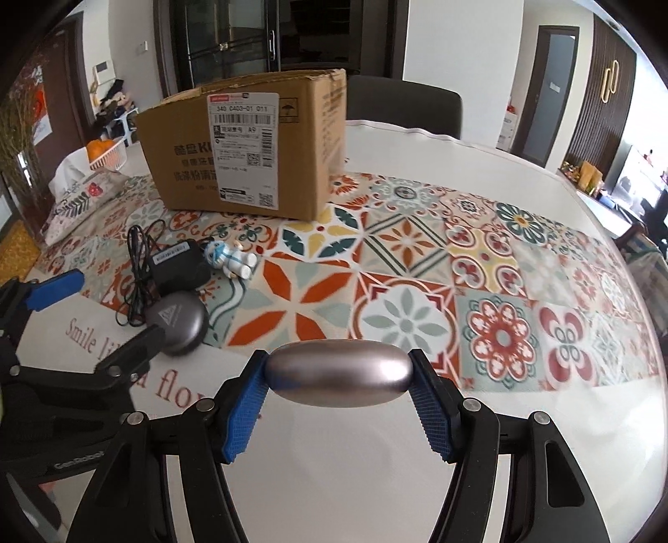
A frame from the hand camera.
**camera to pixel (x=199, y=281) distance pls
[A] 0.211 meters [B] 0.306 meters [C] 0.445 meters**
A

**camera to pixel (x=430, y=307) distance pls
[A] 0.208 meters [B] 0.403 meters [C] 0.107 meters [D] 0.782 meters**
A

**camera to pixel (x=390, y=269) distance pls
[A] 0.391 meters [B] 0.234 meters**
B

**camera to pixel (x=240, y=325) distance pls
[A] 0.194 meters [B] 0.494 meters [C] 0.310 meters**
A

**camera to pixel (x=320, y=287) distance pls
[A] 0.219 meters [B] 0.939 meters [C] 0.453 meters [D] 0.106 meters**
A

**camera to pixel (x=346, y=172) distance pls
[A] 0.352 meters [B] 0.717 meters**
A

